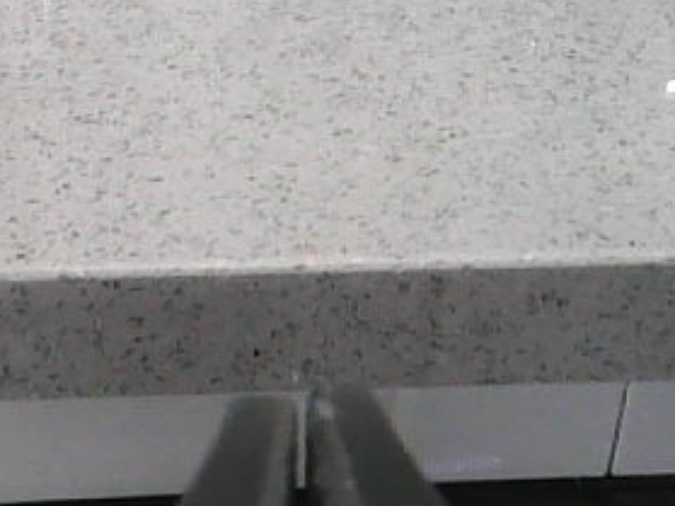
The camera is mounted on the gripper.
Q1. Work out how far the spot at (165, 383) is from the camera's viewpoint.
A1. 29.2 cm

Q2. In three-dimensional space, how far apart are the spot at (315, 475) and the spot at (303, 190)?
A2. 19.5 cm

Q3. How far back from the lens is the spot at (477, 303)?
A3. 28.4 cm

